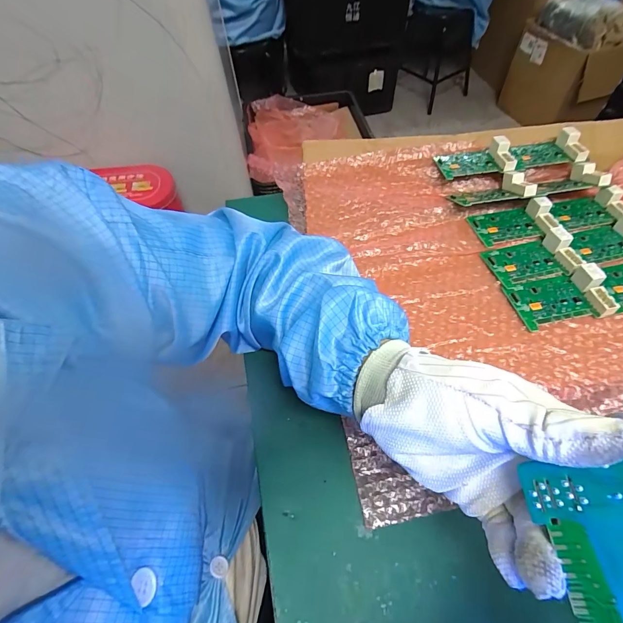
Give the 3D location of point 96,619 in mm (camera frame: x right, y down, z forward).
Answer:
(-120, 173, 215)

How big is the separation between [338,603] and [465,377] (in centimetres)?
20.1

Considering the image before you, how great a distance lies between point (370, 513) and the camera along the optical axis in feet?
0.961

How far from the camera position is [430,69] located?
2.048 meters

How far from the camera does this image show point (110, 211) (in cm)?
24.5

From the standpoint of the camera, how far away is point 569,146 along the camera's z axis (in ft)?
1.558

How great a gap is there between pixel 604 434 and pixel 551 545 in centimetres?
5.7

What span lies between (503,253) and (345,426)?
0.893 ft

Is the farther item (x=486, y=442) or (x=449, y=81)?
(x=449, y=81)

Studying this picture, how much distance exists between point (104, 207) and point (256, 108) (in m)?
1.499

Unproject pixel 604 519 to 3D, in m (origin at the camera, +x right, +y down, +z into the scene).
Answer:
(0.125, 0.088, 0.149)

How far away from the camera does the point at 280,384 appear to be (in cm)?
36.2

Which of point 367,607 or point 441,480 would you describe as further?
point 367,607

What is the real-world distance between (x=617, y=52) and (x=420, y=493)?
2.136 metres

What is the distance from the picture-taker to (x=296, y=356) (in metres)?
0.268

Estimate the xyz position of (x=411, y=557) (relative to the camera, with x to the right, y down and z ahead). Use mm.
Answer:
(77, 187, 277)

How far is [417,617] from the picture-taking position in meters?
0.257

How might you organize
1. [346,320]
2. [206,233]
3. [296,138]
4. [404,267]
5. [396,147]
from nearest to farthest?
[346,320] → [206,233] → [404,267] → [396,147] → [296,138]

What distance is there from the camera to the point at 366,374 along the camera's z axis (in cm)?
23.2

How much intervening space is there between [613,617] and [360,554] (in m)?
0.176

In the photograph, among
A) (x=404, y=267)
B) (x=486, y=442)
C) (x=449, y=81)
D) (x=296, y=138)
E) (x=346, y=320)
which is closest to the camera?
(x=486, y=442)

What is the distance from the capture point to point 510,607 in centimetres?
25.8

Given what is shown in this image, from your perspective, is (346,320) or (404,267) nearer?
(346,320)
